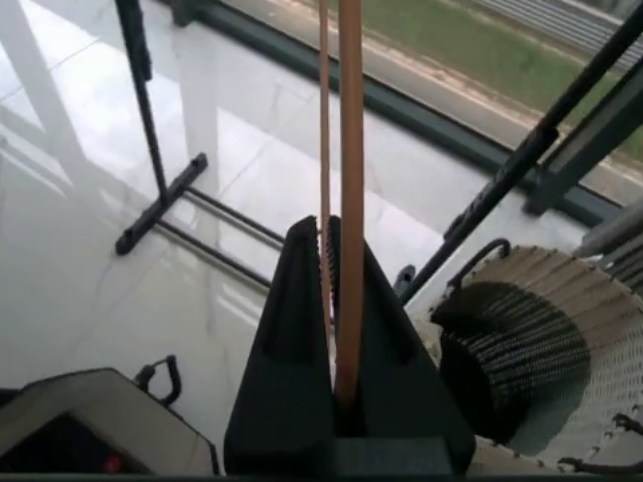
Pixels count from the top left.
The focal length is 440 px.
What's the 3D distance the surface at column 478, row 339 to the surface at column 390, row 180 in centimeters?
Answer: ~57.3 cm
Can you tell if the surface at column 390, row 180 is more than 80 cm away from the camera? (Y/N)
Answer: Y
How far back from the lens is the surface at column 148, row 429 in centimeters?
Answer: ~72.6 cm
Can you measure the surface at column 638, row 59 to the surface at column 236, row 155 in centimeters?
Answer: ~112.0 cm
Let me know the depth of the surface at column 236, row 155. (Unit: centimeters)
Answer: ~138.0 cm
